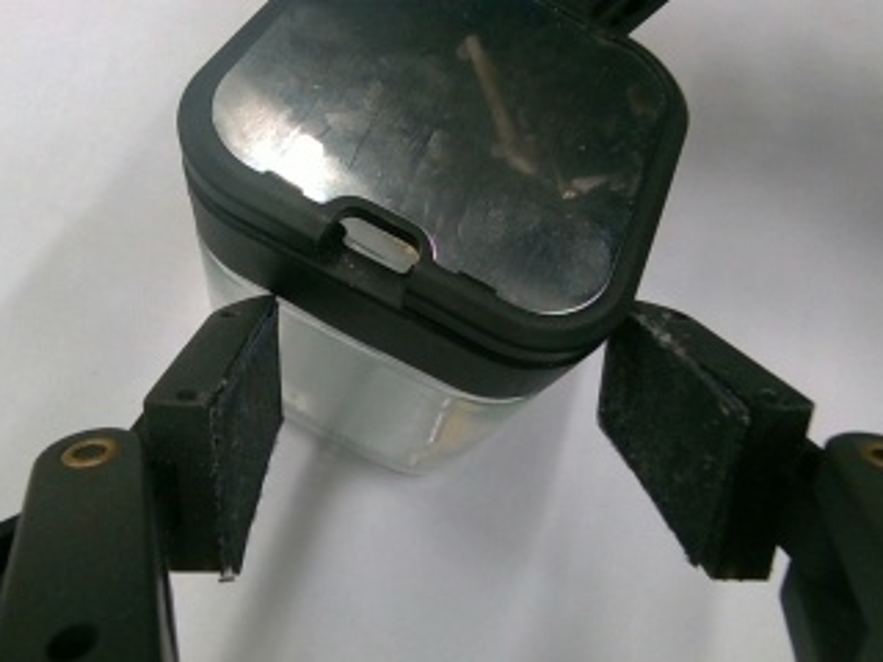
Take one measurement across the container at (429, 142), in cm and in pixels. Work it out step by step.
True size ≈ 7.7 cm
Edges: (200, 235), (652, 235)
Apparent size = 652 - 200 = 452 px
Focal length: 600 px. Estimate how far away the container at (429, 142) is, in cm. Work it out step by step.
Distance from the camera = focal length * true size / apparent size = 600 * 7.7 / 452 = 10.2 cm
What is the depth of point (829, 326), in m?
0.203
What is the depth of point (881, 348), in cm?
20.2
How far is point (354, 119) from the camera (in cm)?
10.1
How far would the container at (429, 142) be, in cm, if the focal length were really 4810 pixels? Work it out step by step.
Distance from the camera = focal length * true size / apparent size = 4810 * 7.7 / 452 = 81.9 cm
